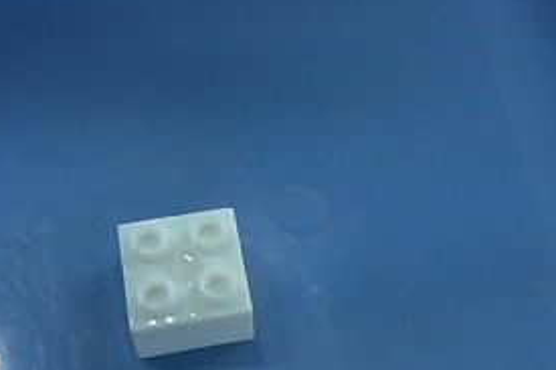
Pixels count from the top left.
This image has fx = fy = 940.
Q: Suppose the white block seen at (182,261) and a cup placed at the exact middle of the image trade positions. Which way does the white block seen at (182,261) travel, right or left?
A: right
Q: Would panning the wrist camera slightly right bring the blue tray seen at (415,39) nearer the image centre?
A: yes
Q: If this photo were flipped horizontally, which side would the white block seen at (182,261) be on, right or left?
A: right
